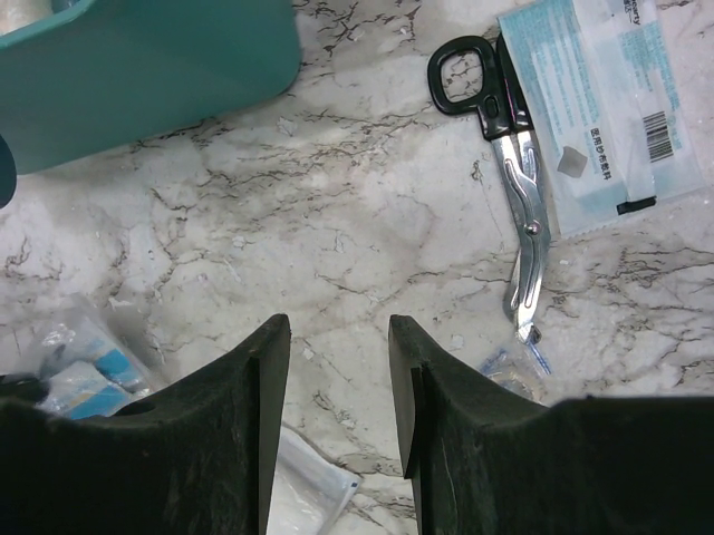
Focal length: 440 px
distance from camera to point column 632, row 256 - 195 mm
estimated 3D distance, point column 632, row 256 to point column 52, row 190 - 328 mm
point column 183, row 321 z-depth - 265 mm
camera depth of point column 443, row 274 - 218 mm
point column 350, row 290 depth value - 233 mm
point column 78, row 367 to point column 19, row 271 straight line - 89 mm
